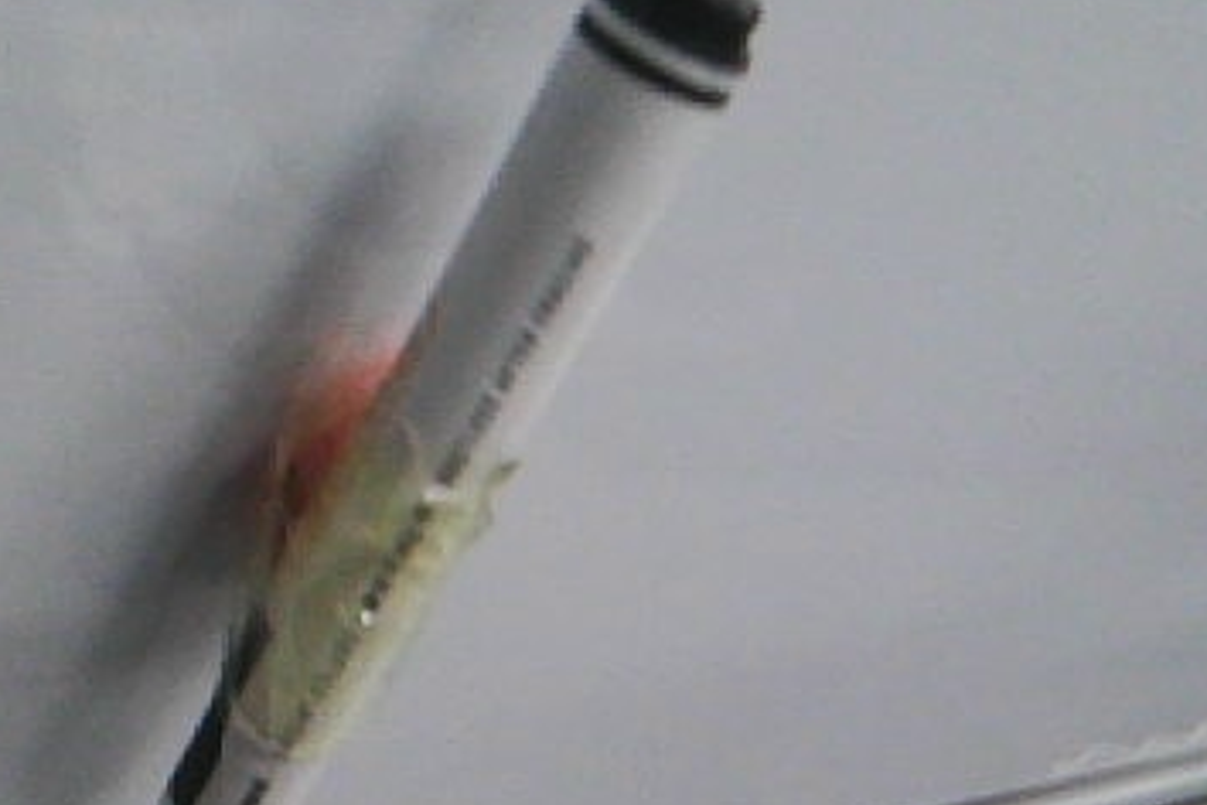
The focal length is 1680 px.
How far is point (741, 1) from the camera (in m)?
0.143
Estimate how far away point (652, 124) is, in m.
0.145
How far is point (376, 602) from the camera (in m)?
0.170
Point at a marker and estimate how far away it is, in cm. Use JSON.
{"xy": [646, 69], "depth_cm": 14.2}
